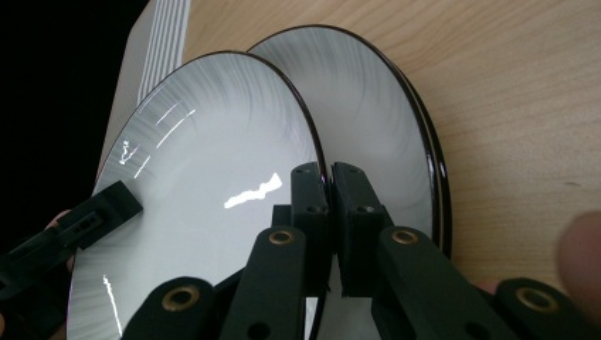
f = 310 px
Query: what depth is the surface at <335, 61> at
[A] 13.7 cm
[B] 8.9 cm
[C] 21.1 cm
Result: [A] 13.7 cm
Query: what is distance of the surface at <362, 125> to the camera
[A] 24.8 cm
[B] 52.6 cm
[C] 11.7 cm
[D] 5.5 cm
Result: [C] 11.7 cm
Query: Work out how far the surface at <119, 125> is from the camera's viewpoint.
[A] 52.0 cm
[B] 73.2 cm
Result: [A] 52.0 cm
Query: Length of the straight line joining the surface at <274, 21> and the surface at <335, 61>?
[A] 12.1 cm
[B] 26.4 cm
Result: [A] 12.1 cm
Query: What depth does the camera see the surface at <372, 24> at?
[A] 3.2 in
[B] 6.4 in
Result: [B] 6.4 in
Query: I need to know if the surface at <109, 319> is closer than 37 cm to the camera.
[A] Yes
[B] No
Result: [A] Yes
